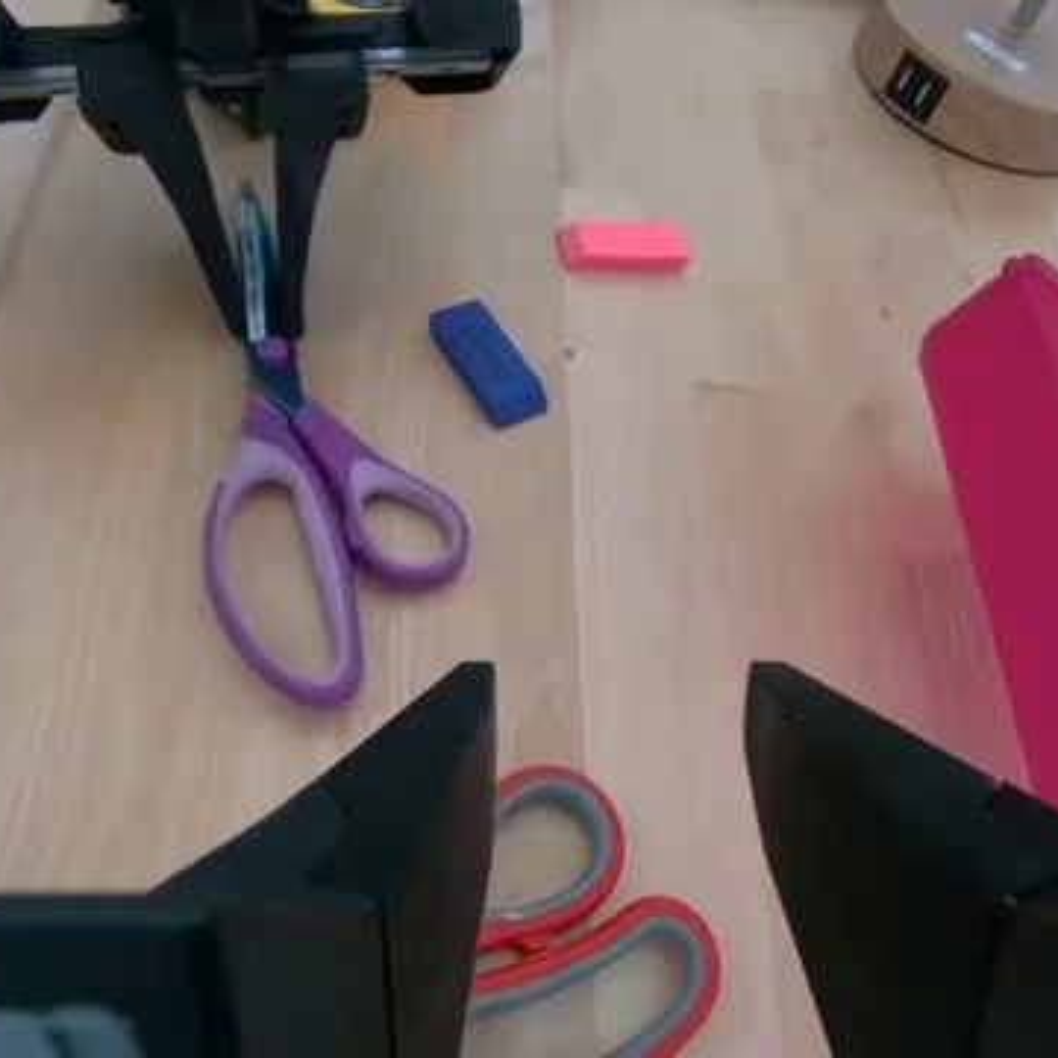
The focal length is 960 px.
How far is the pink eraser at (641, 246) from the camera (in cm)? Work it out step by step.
Actual size ≈ 5.0 cm
Edge pixels: (559, 246), (686, 246)
Size in pixels = 686 − 559 = 127 px
Distance from the camera = focal length × actual size ÷ size in pixels = 960 × 5.0 ÷ 127 = 37.8 cm
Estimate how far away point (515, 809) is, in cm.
24.6
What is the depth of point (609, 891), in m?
0.232
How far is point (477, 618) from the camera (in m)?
0.274
